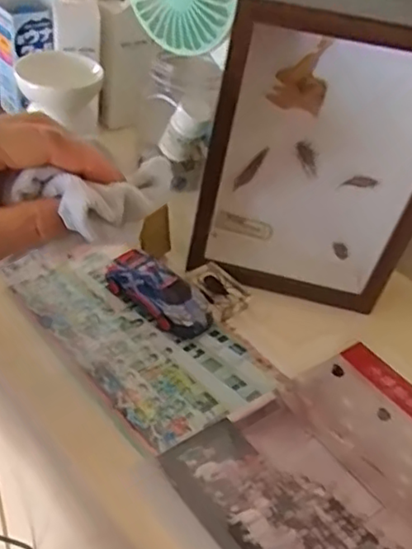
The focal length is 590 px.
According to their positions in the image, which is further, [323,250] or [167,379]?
[323,250]

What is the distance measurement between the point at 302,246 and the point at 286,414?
5.83 inches

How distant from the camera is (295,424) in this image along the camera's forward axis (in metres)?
0.37

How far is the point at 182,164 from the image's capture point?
536mm

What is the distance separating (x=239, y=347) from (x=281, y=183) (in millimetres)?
122

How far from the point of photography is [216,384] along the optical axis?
1.264 ft

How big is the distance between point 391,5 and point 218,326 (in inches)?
8.49

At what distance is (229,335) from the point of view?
1.386 ft

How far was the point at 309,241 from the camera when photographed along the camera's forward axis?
18.54 inches

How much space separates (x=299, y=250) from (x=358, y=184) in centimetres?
6.9

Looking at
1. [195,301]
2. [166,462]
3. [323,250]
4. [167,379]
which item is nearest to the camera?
[166,462]

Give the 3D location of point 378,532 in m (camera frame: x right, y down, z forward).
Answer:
(0.096, 0.145, 0.325)

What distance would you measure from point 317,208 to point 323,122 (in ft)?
0.21

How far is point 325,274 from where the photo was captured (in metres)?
0.48

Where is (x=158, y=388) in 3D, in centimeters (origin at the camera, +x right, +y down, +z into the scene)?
(-3.0, 7.4, 37.5)

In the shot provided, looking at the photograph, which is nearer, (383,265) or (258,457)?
(258,457)

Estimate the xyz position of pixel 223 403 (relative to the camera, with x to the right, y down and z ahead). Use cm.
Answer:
(1.1, 8.3, 37.4)

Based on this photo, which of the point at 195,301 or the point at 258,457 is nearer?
the point at 258,457

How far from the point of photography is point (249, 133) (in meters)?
0.43

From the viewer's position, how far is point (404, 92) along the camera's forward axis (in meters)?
0.39

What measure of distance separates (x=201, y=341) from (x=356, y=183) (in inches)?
5.97

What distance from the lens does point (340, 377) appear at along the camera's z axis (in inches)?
16.13

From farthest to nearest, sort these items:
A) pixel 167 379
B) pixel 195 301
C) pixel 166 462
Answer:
pixel 195 301 → pixel 167 379 → pixel 166 462
